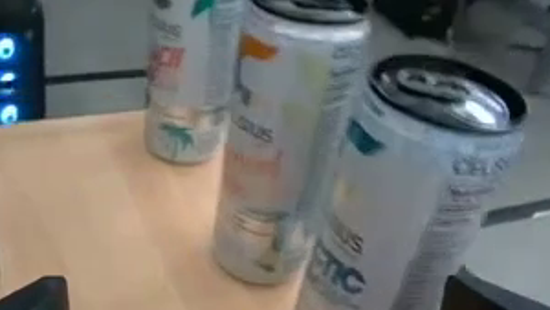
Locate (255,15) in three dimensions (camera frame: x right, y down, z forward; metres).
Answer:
(-0.009, -0.059, 0.258)

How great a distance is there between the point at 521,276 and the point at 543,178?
644 millimetres

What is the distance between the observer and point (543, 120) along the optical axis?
9.384ft

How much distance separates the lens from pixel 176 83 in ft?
1.244

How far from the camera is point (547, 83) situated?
10.493ft

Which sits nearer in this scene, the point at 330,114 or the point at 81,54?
the point at 330,114

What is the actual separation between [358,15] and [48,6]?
3.069 meters

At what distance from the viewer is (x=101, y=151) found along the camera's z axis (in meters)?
0.414

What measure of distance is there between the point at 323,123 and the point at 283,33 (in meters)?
0.047

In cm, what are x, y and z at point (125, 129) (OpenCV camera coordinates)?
(-11.3, -1.9, 44.1)

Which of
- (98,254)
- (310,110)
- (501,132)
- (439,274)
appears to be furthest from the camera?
(98,254)

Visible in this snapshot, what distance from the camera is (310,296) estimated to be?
0.252 metres

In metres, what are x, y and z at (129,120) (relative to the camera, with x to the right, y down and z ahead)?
(-0.113, -0.027, 0.453)

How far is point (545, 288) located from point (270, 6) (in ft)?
6.176

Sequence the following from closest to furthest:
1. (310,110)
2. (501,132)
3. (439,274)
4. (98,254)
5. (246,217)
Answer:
(501,132)
(439,274)
(310,110)
(246,217)
(98,254)

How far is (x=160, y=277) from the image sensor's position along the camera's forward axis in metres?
0.324

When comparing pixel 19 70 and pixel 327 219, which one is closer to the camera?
pixel 327 219

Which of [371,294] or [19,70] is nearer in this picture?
[371,294]

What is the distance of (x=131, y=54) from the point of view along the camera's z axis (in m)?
2.734

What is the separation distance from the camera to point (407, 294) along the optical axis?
0.220m

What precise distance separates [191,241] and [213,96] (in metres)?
0.097

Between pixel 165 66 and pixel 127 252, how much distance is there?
119 millimetres

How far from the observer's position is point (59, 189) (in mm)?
372
